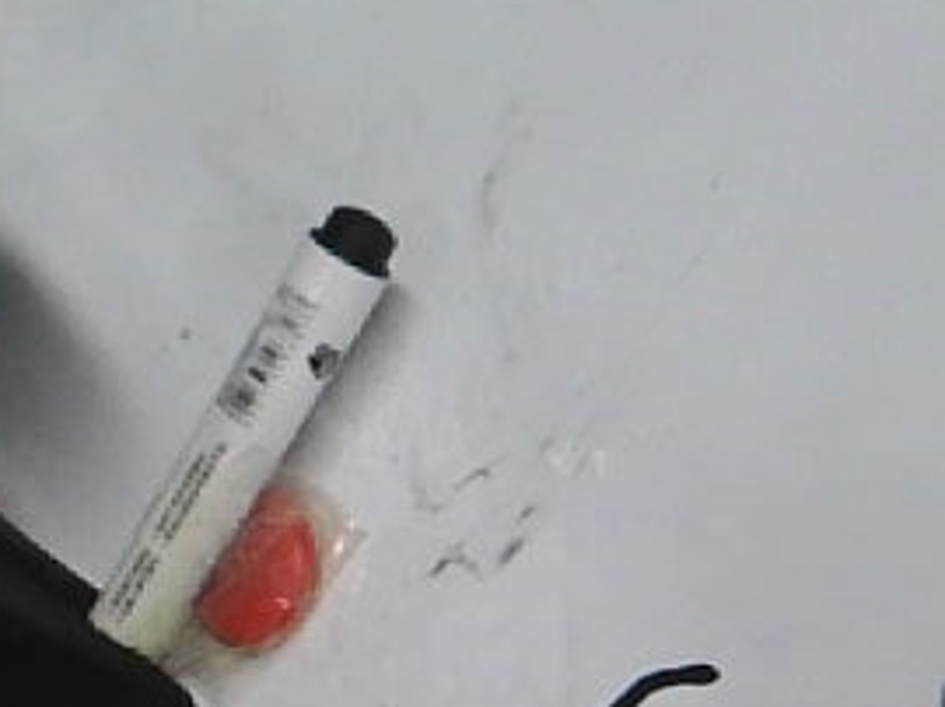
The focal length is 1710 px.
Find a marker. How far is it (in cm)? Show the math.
Position in the image: (337, 274)
Opposite edges: (125, 641), (373, 215)
Apparent size = √((373 - 125)² + (641 - 215)²) = 493 px
True size ≈ 8.8 cm
Distance from the camera = focal length × true size / apparent size = 1710 × 8.8 / 493 = 30.5 cm
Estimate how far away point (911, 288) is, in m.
0.258
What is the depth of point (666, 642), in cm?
26.9
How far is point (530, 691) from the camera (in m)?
0.282
